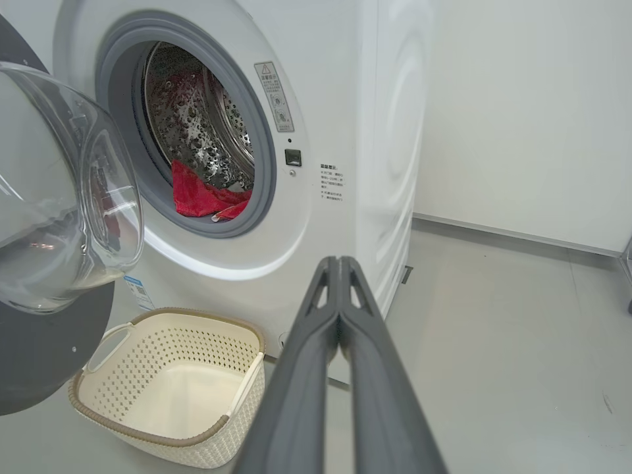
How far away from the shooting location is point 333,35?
0.319 meters

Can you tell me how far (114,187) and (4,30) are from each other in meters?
0.205

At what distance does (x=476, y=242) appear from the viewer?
1.043 metres

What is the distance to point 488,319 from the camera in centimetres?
77.0

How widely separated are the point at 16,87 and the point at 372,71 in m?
0.347

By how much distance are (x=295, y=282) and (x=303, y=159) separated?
0.194 meters

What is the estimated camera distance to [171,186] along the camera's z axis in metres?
0.624

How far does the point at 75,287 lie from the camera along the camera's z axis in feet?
1.174

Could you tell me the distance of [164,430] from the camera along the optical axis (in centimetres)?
56.5

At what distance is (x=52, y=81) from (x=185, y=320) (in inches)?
16.82

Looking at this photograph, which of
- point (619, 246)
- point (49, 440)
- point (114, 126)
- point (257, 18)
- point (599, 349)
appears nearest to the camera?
point (257, 18)

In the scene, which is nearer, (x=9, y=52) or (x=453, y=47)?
(x=9, y=52)

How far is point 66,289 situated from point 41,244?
2.37 inches

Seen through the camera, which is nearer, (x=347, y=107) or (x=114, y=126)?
(x=347, y=107)

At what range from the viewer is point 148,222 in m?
0.627

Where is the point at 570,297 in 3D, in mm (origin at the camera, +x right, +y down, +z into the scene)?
(668, 157, 817)

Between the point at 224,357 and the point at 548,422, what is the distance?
2.065 ft

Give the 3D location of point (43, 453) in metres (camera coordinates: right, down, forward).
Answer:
(-0.483, 0.382, 0.541)

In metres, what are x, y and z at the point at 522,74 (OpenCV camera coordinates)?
(0.463, -0.366, 0.735)

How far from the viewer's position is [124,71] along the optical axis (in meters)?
0.512

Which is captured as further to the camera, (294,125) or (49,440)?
(49,440)

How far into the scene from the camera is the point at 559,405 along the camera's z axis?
22.69 inches

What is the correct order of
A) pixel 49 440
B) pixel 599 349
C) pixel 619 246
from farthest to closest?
pixel 619 246 > pixel 599 349 > pixel 49 440
